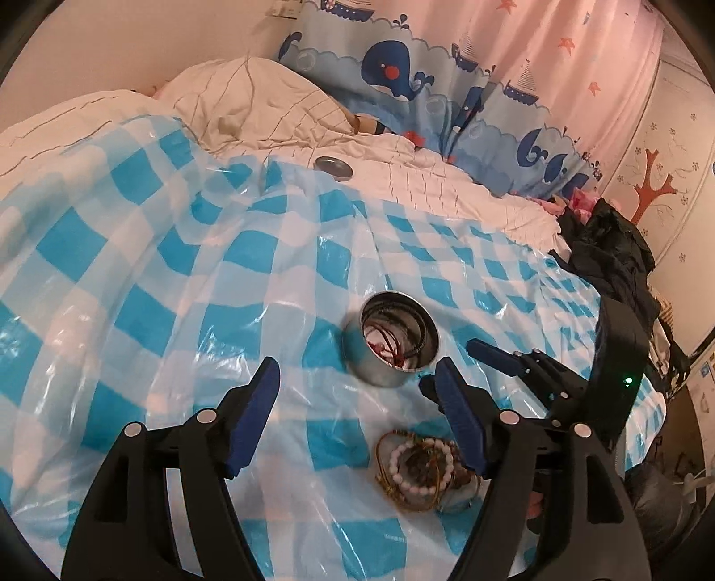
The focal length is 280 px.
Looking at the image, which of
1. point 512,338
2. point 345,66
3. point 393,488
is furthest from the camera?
point 345,66

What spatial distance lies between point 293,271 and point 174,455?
0.801 ft

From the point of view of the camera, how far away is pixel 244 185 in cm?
42.8

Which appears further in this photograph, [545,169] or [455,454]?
[545,169]

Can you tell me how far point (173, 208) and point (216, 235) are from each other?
0.238ft

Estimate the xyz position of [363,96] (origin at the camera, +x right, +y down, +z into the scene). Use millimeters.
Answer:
(31, -739, 855)

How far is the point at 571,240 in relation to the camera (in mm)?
884

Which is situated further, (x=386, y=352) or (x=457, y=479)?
(x=386, y=352)

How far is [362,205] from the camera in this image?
1.765 ft

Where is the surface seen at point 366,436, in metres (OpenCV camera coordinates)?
(0.010, 0.137, 0.235)

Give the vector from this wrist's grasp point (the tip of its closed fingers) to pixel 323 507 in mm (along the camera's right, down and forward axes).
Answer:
(-24, 128, 30)

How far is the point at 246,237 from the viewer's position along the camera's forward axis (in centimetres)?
30.4

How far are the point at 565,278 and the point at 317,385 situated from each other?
898 mm

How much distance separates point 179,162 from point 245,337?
0.851 feet

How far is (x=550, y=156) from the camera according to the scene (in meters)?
0.954

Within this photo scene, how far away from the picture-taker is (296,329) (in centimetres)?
26.0

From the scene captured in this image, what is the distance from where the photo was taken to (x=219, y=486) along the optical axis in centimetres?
5.0

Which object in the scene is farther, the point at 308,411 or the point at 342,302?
the point at 342,302

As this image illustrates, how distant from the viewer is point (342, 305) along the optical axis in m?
0.322

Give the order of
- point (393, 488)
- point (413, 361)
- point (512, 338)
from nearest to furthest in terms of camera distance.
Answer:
point (393, 488)
point (413, 361)
point (512, 338)

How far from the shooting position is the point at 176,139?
0.911 ft

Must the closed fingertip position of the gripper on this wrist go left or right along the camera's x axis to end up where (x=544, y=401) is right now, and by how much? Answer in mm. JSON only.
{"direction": "right", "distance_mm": 148}

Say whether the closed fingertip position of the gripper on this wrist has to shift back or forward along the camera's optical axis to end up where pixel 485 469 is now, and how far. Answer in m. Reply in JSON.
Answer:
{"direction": "back", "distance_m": 0.068}

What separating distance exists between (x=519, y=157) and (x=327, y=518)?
4.108 feet

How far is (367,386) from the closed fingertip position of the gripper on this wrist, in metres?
0.160

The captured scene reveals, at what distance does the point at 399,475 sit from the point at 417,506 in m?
0.036

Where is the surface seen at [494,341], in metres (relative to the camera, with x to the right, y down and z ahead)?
(0.185, 0.067, 0.329)
